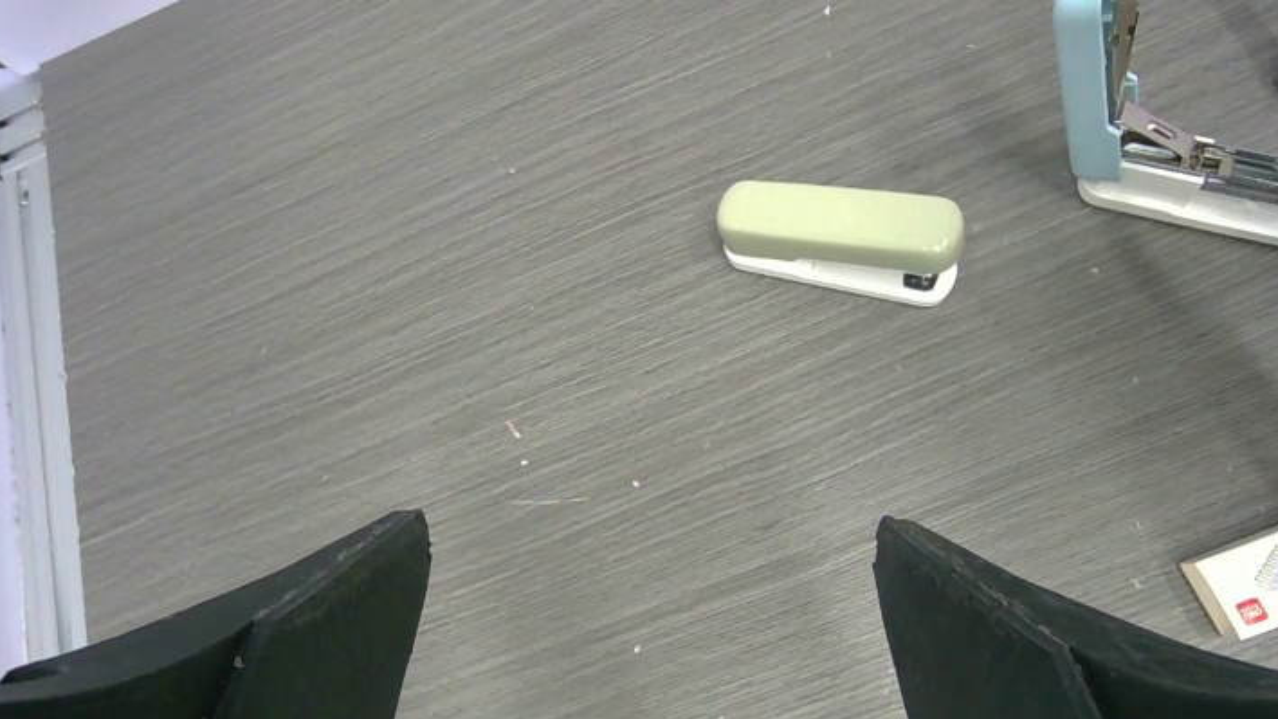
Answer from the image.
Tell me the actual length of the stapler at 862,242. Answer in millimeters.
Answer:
102
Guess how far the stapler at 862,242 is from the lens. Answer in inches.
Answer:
12
